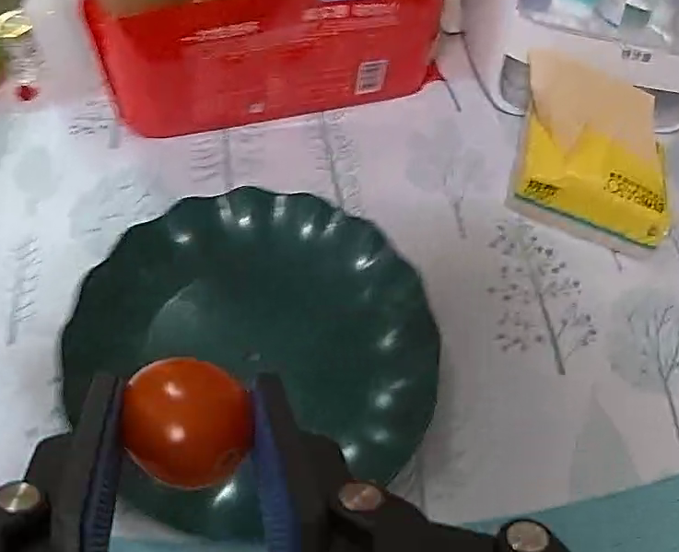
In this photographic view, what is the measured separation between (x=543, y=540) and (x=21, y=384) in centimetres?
35.9

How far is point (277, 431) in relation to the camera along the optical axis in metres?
0.097

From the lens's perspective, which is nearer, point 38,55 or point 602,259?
point 602,259

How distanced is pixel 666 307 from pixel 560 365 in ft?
0.400

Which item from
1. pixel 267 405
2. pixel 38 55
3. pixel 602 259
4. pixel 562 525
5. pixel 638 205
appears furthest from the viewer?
pixel 38 55

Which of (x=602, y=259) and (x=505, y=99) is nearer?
(x=602, y=259)

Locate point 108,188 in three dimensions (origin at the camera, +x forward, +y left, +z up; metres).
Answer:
(0.424, 0.186, 0.071)

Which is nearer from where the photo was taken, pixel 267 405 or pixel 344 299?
pixel 267 405

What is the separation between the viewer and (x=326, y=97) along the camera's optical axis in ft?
1.526

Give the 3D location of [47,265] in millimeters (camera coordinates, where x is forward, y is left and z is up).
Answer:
(383, 219, 6)

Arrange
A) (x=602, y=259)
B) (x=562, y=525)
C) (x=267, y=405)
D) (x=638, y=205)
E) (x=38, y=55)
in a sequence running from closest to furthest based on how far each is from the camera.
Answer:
(x=267, y=405) → (x=562, y=525) → (x=638, y=205) → (x=602, y=259) → (x=38, y=55)

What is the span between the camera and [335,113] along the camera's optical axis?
48.4 cm

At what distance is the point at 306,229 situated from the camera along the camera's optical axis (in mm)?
396

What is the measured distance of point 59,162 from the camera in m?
0.436

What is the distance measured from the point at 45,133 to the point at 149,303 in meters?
0.222

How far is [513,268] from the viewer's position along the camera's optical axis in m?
0.415

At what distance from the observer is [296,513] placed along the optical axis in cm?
7.7

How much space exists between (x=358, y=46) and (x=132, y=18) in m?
0.178

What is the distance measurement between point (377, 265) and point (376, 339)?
0.051 metres

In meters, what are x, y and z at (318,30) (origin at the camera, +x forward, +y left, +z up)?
(0.391, 0.009, 0.180)

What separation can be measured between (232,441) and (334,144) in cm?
38.6

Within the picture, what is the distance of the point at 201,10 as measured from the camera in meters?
0.339

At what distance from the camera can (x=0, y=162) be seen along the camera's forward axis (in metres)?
0.431
